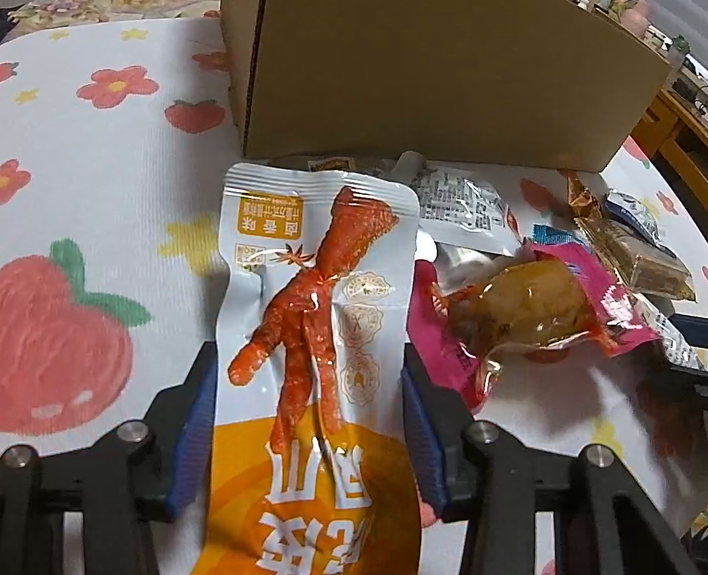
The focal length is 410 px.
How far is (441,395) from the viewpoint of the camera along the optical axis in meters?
0.096

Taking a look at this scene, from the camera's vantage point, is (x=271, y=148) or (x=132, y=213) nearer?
(x=132, y=213)

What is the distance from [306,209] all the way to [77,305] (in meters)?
0.093

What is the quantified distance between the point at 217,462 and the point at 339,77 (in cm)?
15.8

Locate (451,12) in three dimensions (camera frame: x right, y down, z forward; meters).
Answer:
(0.046, -0.117, 0.144)

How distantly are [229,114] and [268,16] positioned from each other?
91mm

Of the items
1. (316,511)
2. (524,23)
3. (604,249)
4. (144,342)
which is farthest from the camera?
(604,249)

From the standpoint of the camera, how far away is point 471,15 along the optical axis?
0.147 meters

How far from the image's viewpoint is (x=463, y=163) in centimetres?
24.1

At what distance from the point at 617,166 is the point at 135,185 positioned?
410 mm

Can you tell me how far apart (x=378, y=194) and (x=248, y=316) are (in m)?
0.060

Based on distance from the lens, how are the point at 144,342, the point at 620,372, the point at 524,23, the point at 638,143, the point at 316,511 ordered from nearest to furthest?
the point at 316,511, the point at 144,342, the point at 524,23, the point at 620,372, the point at 638,143

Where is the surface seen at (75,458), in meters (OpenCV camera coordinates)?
(-0.054, 0.036, 0.063)

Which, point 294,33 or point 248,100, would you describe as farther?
point 248,100

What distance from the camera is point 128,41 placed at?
23.7 centimetres

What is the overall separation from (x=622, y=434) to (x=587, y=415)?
0.028 meters

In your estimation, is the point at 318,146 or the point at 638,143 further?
the point at 638,143

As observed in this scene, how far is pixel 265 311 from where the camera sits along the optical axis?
0.117 m

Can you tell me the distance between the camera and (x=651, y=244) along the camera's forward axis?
0.729 ft

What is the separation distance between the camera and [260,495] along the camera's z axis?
3.75 inches

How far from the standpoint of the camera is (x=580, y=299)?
14.8 cm

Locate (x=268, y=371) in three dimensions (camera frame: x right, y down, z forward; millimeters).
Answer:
(-23, 23, 109)

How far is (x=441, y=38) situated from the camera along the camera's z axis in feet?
0.512
